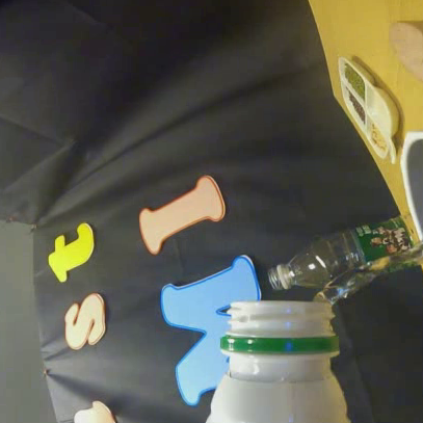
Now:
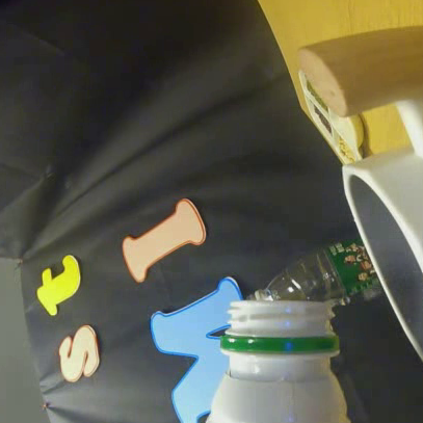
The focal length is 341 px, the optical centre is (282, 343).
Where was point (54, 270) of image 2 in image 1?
[68, 237]
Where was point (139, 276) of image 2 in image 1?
[154, 248]
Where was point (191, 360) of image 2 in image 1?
[199, 335]
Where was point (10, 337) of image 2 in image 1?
[16, 301]
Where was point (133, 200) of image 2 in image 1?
[154, 173]
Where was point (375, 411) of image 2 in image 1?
[379, 400]
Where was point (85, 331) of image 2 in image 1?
[94, 298]
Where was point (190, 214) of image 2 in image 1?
[211, 191]
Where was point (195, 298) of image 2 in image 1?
[208, 274]
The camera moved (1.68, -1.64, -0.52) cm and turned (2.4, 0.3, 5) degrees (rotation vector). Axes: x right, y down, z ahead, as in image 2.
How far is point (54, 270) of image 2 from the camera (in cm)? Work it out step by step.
In image 1: (68, 237)
Lens distortion: too large to triangulate
Depth by eye ~ 96.9 cm
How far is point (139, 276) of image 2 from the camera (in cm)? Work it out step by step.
In image 1: (154, 248)
Lens distortion: too large to triangulate
Depth by eye ~ 87.3 cm
